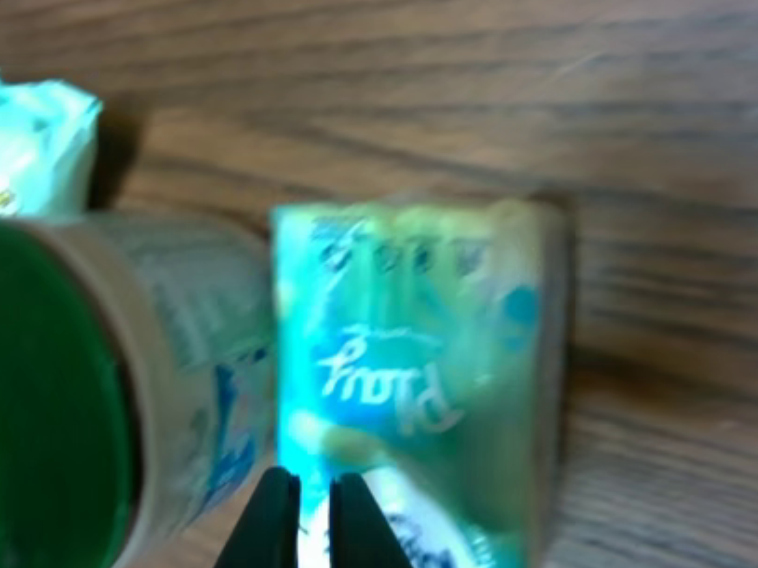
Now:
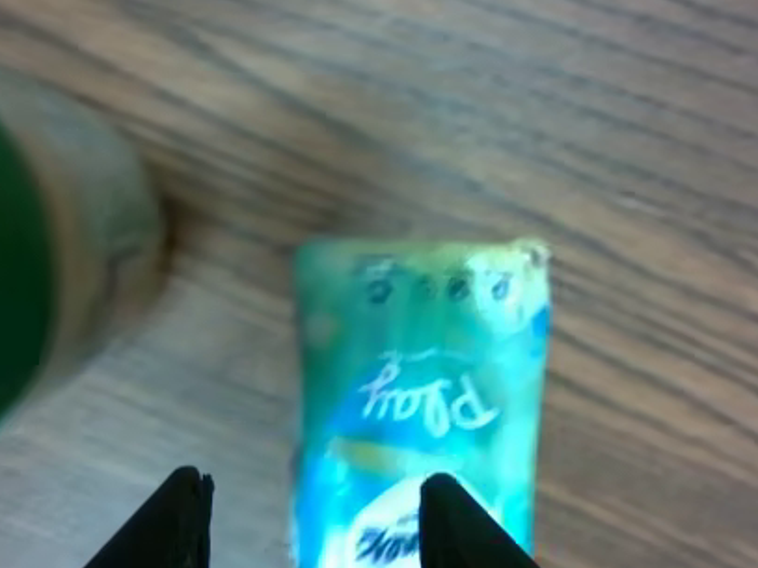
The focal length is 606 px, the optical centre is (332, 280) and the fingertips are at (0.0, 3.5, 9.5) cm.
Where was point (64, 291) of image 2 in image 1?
[145, 422]
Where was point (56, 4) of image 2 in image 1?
[200, 136]
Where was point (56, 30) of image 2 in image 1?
[200, 159]
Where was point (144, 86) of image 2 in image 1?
[273, 187]
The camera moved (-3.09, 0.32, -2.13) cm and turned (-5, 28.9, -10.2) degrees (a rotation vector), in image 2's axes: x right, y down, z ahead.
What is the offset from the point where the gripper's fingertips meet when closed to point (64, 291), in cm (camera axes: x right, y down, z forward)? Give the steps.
In image 1: (145, 422)
Lens distortion: small
Corrected for the turn = (145, 422) rotated by (5, -28.9, 10.2) degrees = (-317, 328)
Disparity in x = -317 - 64 = -381 px
Pixels from centre = -317 - 332 = -649 px
Depth = (focal length * move right - pixels from centre * move ahead) / disparity = (606 * (-3.09) - (-649) * (-2.13)) / (-381) = (-1872.54 - 1382.37) / (-381) = -3254.91 / (-381) = 8.5 cm
Right of the camera = (x - centre x) * depth / focal length = (64 - 332) * 8.5 / 606 = -3.8 cm
Down from the camera = (y - centre y) * depth / focal length = (291 - 280) * 8.5 / 606 = 0.2 cm
From the fingertips = (right, down, depth) - fingertips = (-3.8, 0.2, 8.5) - (0.0, 3.5, 9.5) = (-3.8, -3.3, -1.0) cm
Between the fingers? no
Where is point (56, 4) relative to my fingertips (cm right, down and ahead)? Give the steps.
In image 1: (200, 136)
Lens distortion: small
Corrected for the turn = (200, 136) rotated by (5, -28.9, 10.2) degrees = (-160, -34)
Disparity in x = -160 - 56 = -216 px
Pixels from centre = -160 - 332 = -492 px
Depth = (focal length * move right - pixels from centre * move ahead) / disparity = (606 * (-3.09) - (-492) * (-2.13)) / (-216) = (-1872.54 - 1047.96) / (-216) = -2920.5 / (-216) = 13.5 cm
Right of the camera = (x - centre x) * depth / focal length = (56 - 332) * 13.5 / 606 = -6.1 cm
Down from the camera = (y - centre y) * depth / focal length = (4 - 280) * 13.5 / 606 = -6.1 cm
From the fingertips = (right, down, depth) - fingertips = (-6.1, -6.1, 13.5) - (0.0, 3.5, 9.5) = (-6.1, -9.6, 4.0) cm
Between the fingers? no
